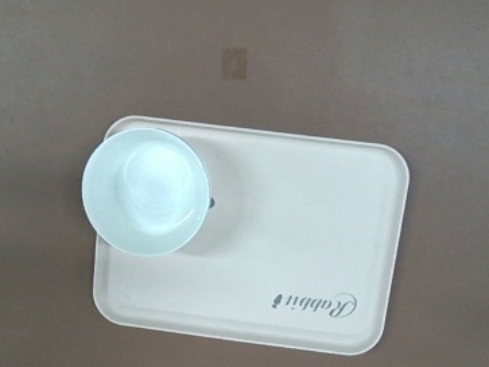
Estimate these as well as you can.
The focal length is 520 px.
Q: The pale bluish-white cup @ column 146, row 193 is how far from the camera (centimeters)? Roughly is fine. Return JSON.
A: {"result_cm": 52}
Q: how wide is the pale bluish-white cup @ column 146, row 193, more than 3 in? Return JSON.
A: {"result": true}
